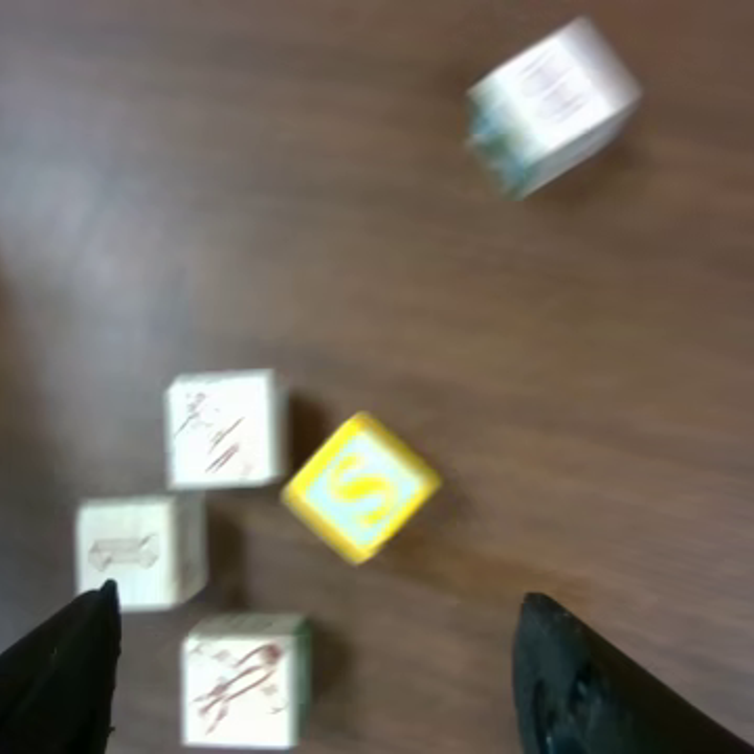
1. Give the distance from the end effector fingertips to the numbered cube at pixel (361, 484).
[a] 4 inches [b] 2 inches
a
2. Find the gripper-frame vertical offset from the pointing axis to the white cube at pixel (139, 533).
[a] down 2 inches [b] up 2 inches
a
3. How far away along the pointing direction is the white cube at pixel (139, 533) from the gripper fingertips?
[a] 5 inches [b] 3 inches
b
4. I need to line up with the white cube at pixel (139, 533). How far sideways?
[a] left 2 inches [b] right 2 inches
a
